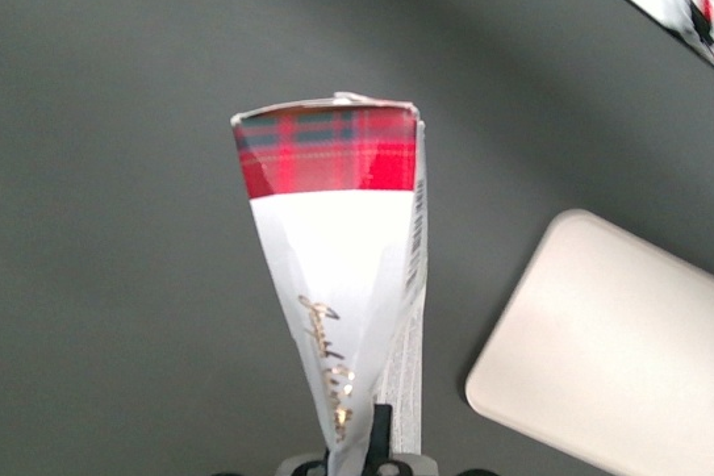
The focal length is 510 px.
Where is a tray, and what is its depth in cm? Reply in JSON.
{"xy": [644, 350], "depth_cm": 61.5}
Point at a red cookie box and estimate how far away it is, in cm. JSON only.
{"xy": [349, 285], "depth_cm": 12.0}
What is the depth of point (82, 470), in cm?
61.7
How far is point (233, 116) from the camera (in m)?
0.542
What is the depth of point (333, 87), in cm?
54.1
